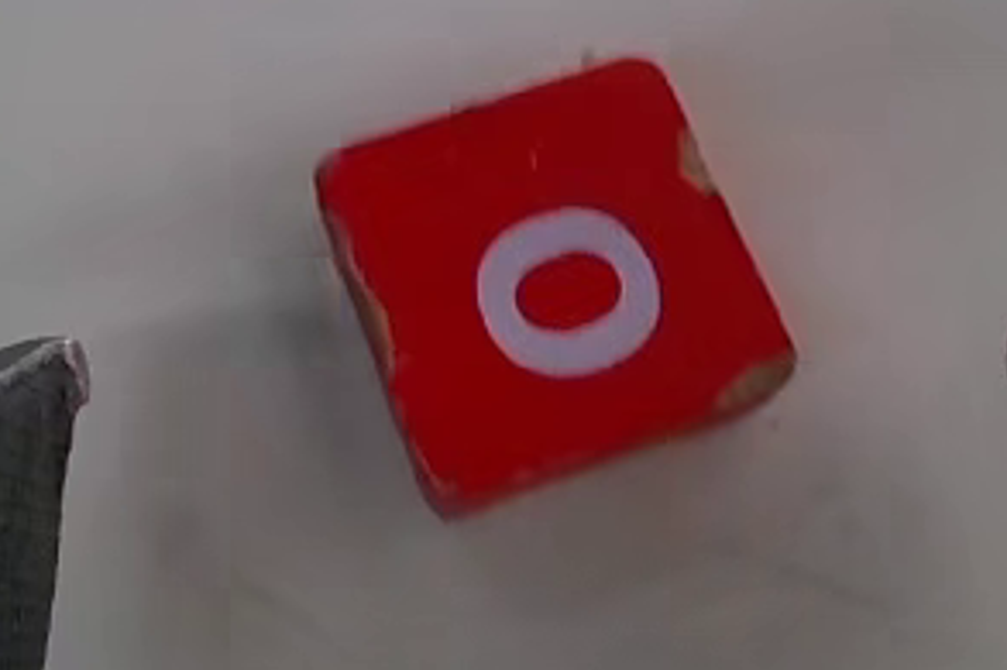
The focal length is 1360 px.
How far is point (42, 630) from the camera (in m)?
0.088
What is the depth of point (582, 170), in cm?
10.9
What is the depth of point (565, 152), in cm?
11.0
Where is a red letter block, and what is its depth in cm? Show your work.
Location: (544, 262)
Edge pixels: (373, 340), (726, 215)
Size in the image = sqrt((726 - 373)^2 + (340 - 215)^2) = 374 px
Physical size ≈ 3.0 cm
Distance from the camera = focal length * physical size / size in the image = 1360 * 3.0 / 374 = 10.9 cm
